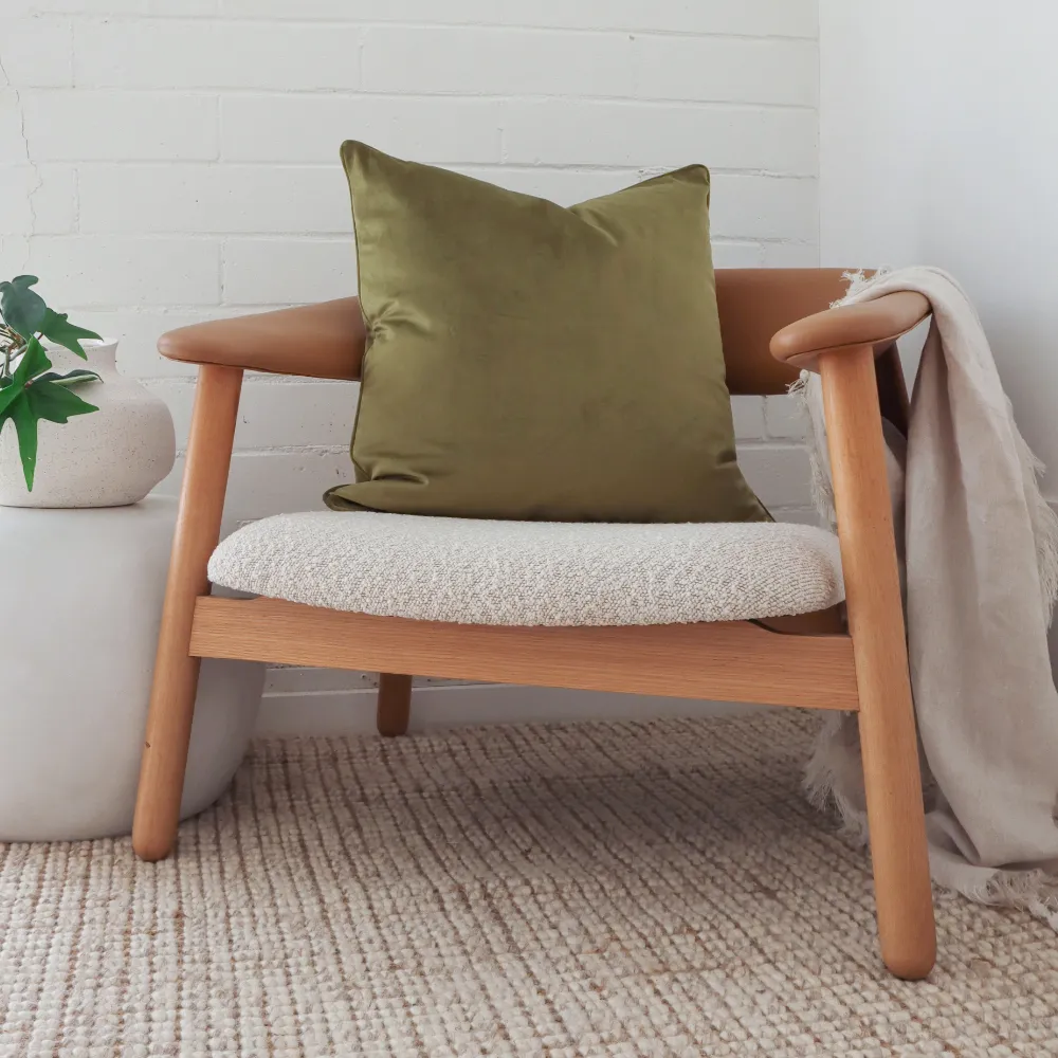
Input: Estimate the actual length of the boucle seat cushion at column 531, row 570. Report lengths in metres. Just the number.
Output: 0.54
Input: Any idea how wide the olive green velvet cushion at column 539, row 350 is in metres? Just the number.
Output: 0.50
